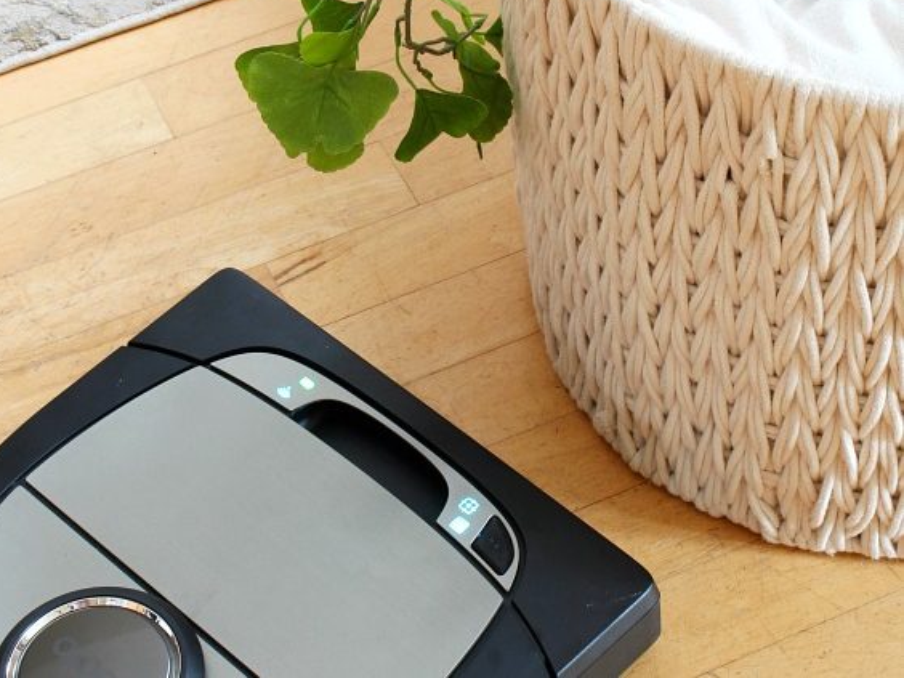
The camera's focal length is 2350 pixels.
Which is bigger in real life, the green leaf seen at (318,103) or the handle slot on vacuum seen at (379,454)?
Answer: the handle slot on vacuum
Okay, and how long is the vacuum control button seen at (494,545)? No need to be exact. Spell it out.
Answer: three centimetres
